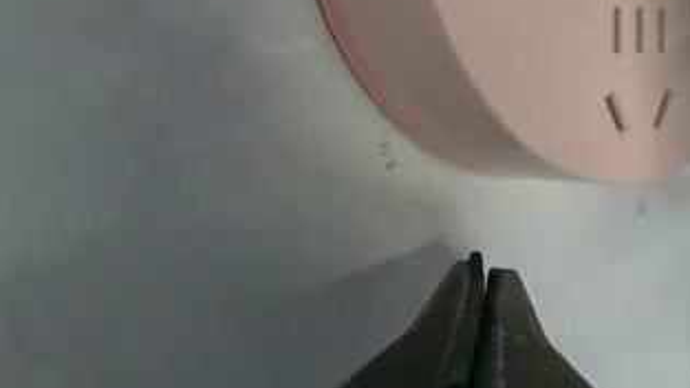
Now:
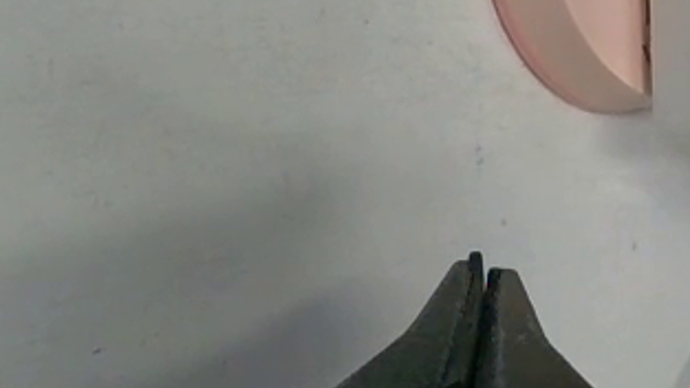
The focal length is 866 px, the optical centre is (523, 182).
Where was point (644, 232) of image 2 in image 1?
[653, 186]
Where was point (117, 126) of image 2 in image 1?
out of view
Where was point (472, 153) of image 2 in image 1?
[376, 157]
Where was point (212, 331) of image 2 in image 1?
out of view
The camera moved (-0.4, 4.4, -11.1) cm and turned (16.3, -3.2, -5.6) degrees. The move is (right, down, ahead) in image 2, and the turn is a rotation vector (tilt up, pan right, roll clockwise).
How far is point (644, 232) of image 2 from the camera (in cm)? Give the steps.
Match in image 1: (653, 186)
Lens distortion: small
Without the rotation = (653, 186) rotated by (-16.3, 3.2, 5.6) degrees = (697, 457)
Parallax in y = 457 − 232 = 225 px
Pixels from centre = 457 − 182 = 275 px
Depth = (focal length × move down − pixels from centre × move ahead) ÷ parallax = (866 × 4.4 − 275 × (-11.1)) ÷ 225 = (3810.4 − (-3052.5)) ÷ 225 = 6862.9 ÷ 225 = 30.5 cm
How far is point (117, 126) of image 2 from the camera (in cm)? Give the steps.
Match in image 1: out of view, so can't triangulate
Estimated depth ≈ 19.0 cm
